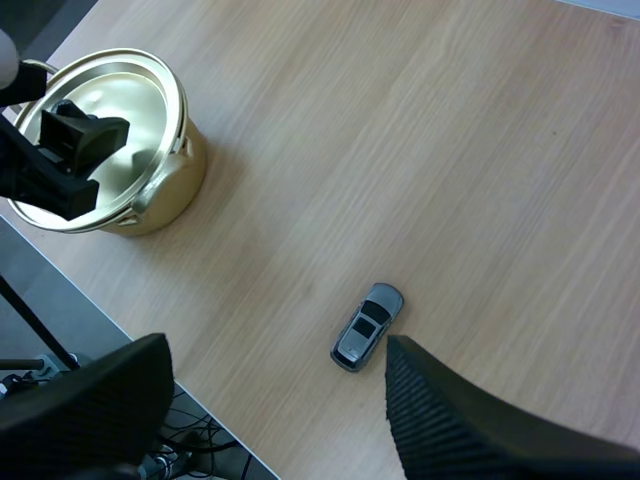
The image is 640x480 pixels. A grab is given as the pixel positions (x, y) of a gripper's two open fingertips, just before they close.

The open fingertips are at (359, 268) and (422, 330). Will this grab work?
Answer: Yes

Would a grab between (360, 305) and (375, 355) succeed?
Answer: No

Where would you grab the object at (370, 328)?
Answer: [[343, 310], [397, 346]]

